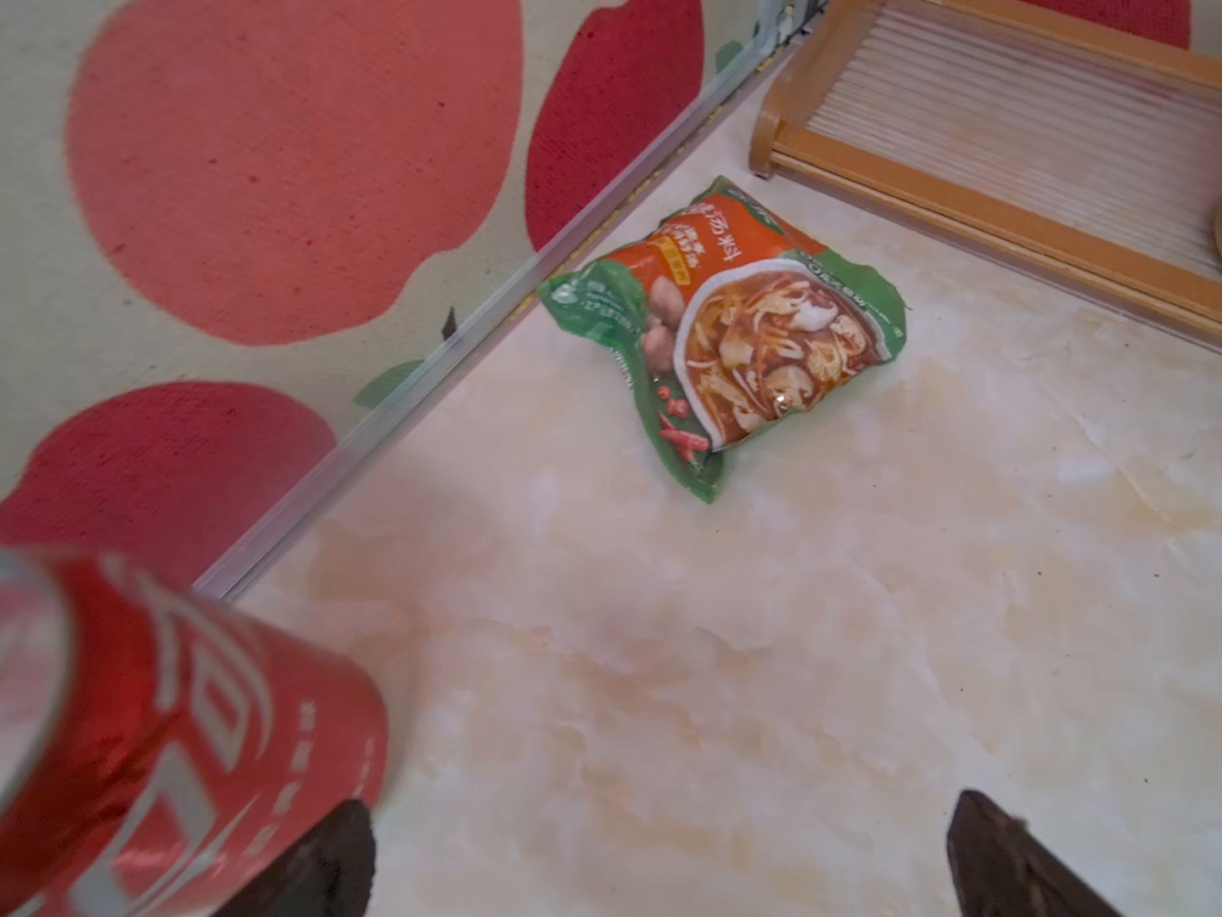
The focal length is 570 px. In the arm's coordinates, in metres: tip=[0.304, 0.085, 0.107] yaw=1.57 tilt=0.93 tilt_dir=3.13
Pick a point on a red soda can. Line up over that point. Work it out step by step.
Red soda can: pixel (71, 749)
Going straight down, the gripper lands at: (649, 815)
Offset right in the image ≈ -0.089 m
Offset up in the image ≈ 0.010 m
Image right, in the arm's axes = (cos(yaw), sin(yaw)) = (cos(1.57), sin(1.57)) = (0.001, 1.000)
Image up, in the arm's axes = (-sin(yaw), cos(yaw)) = (-1.000, 0.001)
Move = offset right × image right + offset up × image up = -0.089 × (0.001, 1.000) + 0.010 × (-1.000, 0.001) = (-0.010, -0.089) m
New position = tip + move = (0.304, 0.085) + (-0.010, -0.089) = (0.294, -0.004) m
Distance to move = √((-0.010)² + (-0.089)²) = 0.090 m
Lined up before the move (within 0.02 m)? 0.090 ≥ 0.02, so no
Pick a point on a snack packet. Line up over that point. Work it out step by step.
Snack packet: pixel (737, 324)
Going straight down, the gripper lands at: (649, 815)
Offset right in the image ≈ 0.037 m
Offset up in the image ≈ 0.172 m
Image right, in the arm's axes = (cos(yaw), sin(yaw)) = (cos(1.57), sin(1.57)) = (0.001, 1.000)
Image up, in the arm's axes = (-sin(yaw), cos(yaw)) = (-1.000, 0.001)
Move = offset right × image right + offset up × image up = 0.037 × (0.001, 1.000) + 0.172 × (-1.000, 0.001) = (-0.172, 0.037) m
New position = tip + move = (0.304, 0.085) + (-0.172, 0.037) = (0.132, 0.122) m
Distance to move = √((-0.172)² + 0.037²) = 0.176 m
Lined up before the move (within 0.02 m)? 0.176 ≥ 0.02, so no
